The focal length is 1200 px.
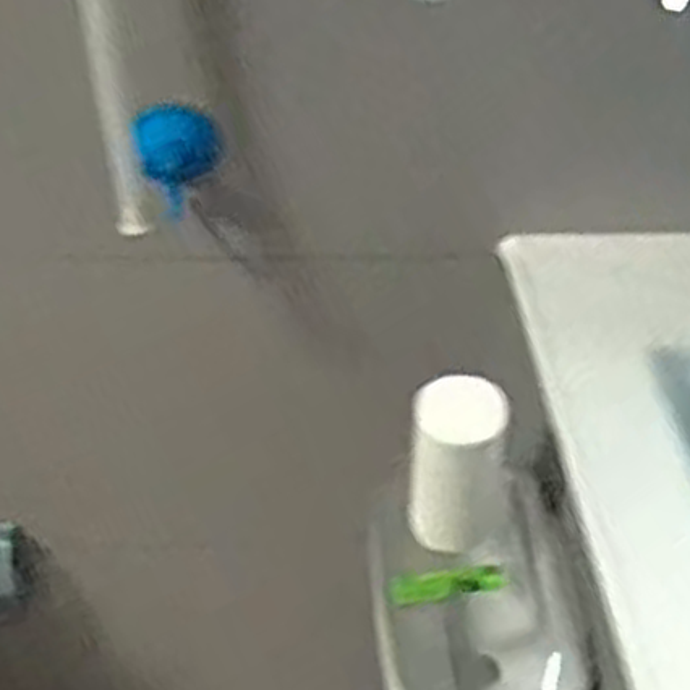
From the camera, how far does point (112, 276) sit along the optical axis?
110.7 centimetres

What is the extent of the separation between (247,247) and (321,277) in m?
0.096

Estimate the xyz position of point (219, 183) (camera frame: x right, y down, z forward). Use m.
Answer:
(-0.107, -0.138, 1.024)

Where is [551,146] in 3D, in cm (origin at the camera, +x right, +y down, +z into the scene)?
(20.0, -19.3, 114.4)

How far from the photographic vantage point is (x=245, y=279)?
1141 millimetres

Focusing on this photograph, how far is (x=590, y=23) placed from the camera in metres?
1.043

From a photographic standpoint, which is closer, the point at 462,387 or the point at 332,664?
the point at 462,387

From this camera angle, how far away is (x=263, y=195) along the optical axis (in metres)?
1.053

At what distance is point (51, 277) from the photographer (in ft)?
3.595

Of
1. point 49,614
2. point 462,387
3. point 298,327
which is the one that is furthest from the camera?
point 49,614

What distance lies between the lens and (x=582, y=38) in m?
1.056

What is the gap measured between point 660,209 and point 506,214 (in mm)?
163

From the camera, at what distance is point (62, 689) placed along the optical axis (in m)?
1.500

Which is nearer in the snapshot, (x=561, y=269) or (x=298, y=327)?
(x=561, y=269)

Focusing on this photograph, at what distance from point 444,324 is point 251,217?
28.0 centimetres

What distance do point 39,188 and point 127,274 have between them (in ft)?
0.423

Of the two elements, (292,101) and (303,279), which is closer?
(292,101)

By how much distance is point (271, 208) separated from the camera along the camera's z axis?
107.0 centimetres

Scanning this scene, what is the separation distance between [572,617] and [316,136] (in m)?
0.455

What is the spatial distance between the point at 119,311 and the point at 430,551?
0.420m

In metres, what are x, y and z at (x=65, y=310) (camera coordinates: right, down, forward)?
(-0.262, -0.033, 1.137)

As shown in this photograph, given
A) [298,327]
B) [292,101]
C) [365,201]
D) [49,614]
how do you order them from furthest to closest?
[49,614] > [298,327] > [365,201] > [292,101]

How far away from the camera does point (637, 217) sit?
1211 mm
